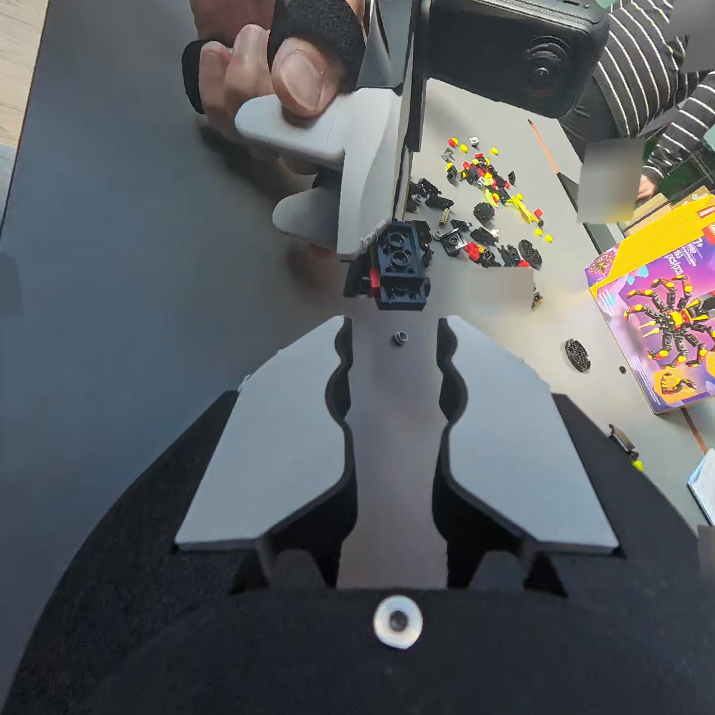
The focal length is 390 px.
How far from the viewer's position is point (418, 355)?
9.10 inches

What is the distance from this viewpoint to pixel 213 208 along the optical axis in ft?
0.65

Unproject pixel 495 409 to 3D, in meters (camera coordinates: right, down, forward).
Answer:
(0.032, 0.012, 0.086)

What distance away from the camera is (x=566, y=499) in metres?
0.07

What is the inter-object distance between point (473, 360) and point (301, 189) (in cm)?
18.2

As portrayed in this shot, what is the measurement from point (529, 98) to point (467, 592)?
0.745ft

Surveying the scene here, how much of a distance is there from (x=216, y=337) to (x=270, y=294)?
0.04 meters

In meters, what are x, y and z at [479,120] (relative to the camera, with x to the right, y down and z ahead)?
(0.163, -0.310, 0.491)

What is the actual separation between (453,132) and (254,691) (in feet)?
1.60

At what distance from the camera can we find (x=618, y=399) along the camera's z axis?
35.6cm

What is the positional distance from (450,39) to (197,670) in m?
0.25

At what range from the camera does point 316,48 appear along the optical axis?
0.13 m

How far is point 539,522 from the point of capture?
0.06 metres

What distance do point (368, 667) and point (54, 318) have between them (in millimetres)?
148

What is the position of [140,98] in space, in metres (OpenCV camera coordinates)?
(-0.105, -0.128, 0.203)

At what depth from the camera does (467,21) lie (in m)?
0.18

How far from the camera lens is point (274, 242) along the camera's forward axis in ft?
0.69

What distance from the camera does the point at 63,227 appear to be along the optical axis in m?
0.16
